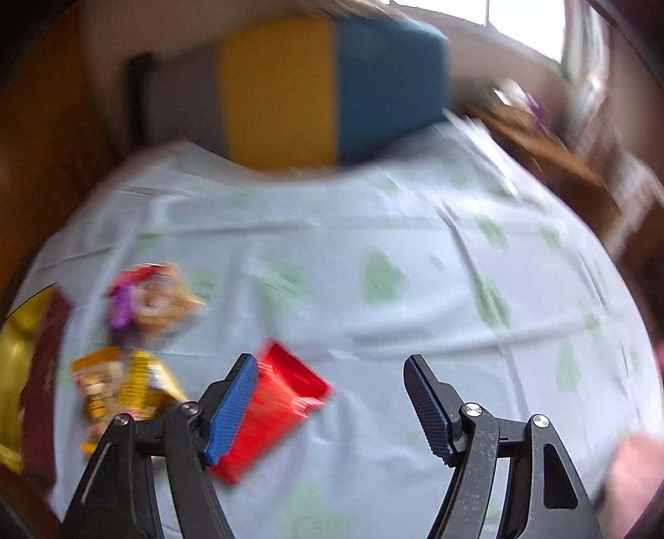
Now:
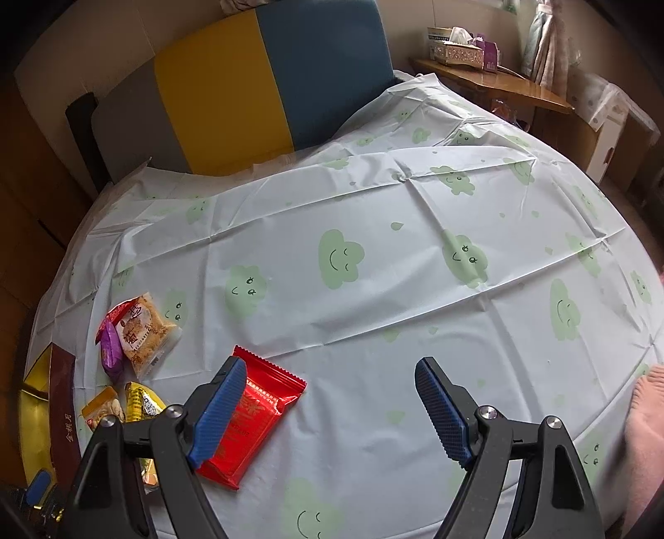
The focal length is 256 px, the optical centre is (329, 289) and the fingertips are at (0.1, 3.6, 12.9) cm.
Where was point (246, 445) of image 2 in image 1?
[261, 441]
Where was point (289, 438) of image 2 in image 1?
[305, 441]
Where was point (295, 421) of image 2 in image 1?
[314, 425]
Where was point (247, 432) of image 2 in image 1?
[266, 428]
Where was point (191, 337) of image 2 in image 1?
[215, 319]
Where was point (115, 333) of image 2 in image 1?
[128, 293]
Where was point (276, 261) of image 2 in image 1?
[318, 266]
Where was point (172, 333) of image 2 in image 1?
[196, 310]
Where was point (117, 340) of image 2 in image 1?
[128, 300]
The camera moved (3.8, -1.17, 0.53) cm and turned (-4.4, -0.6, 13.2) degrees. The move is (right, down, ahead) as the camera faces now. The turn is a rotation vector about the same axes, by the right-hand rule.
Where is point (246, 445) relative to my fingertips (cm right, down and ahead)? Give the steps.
Same point in image 1: (261, 441)
Lens distortion: too large to triangulate
Depth: about 15.3 cm
Right of the camera: about -6.0 cm
Down from the camera: about 11.2 cm
From the fingertips = (right, down, depth) - fingertips = (-6.0, 11.2, 15.3) - (0.1, 3.6, 12.9) = (-6.1, 7.6, 2.4) cm
Between the fingers? no
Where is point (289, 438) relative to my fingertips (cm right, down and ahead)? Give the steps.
Same point in image 1: (305, 441)
Lens distortion: too large to triangulate
Depth: about 16.7 cm
Right of the camera: about -3.0 cm
Down from the camera: about 11.2 cm
From the fingertips = (right, down, depth) - fingertips = (-3.0, 11.2, 16.7) - (0.1, 3.6, 12.9) = (-3.1, 7.6, 3.8) cm
Between the fingers? no
